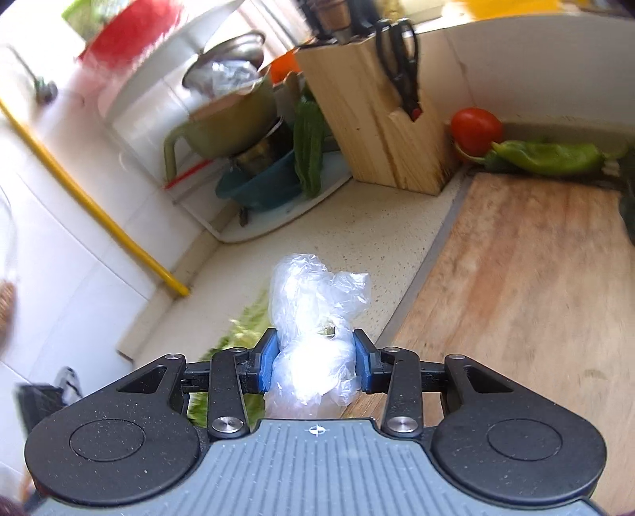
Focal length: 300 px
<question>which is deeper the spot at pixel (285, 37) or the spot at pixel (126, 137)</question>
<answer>It would be the spot at pixel (285, 37).</answer>
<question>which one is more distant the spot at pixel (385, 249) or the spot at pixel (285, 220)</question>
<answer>The spot at pixel (285, 220) is deeper.</answer>
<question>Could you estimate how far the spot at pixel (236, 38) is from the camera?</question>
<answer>I'd say 32.5 cm.</answer>
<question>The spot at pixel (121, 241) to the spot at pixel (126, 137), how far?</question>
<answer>Roughly 18.6 cm in a straight line.</answer>
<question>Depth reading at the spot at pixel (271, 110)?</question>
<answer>40.0 cm or so.</answer>
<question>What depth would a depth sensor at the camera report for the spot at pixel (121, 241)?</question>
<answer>That's 44.6 cm.</answer>
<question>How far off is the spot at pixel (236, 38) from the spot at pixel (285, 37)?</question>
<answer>Straight line: 25.4 cm.</answer>
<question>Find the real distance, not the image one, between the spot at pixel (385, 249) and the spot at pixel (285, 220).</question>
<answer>That's roughly 19.6 cm.</answer>
